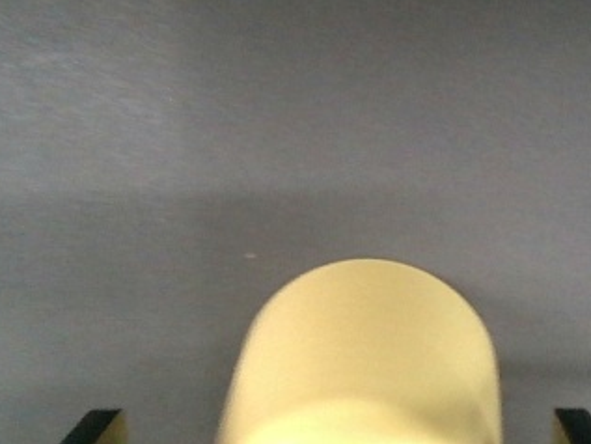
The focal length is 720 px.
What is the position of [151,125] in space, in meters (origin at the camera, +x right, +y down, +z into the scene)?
(-0.042, -0.028, 0.215)

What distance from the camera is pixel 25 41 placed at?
0.216 m

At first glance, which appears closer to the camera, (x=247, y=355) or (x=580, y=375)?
(x=247, y=355)

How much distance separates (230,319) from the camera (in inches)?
8.69

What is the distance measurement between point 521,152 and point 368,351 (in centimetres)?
8.4

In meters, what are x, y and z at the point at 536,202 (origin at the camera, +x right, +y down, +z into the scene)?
(0.070, -0.006, 0.204)

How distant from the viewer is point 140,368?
0.227 metres

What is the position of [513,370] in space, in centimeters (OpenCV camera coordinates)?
(6.5, 4.4, 21.2)

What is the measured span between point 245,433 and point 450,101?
0.360 ft

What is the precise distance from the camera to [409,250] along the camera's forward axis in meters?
0.211

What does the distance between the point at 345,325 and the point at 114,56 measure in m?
0.107

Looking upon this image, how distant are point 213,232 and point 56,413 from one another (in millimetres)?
75

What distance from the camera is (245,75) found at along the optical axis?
20.9 cm

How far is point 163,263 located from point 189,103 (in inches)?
1.90

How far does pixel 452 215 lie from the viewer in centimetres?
20.8

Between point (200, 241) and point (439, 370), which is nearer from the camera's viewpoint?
point (439, 370)

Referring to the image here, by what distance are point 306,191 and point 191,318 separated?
2.04 inches

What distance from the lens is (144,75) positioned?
21.3 cm

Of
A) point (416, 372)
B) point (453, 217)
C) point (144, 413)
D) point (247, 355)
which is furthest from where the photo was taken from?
point (144, 413)

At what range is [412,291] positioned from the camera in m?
0.191

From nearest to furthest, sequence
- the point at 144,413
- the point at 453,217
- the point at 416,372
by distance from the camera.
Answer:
1. the point at 416,372
2. the point at 453,217
3. the point at 144,413

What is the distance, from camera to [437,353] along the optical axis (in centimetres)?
15.9

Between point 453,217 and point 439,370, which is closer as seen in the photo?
point 439,370
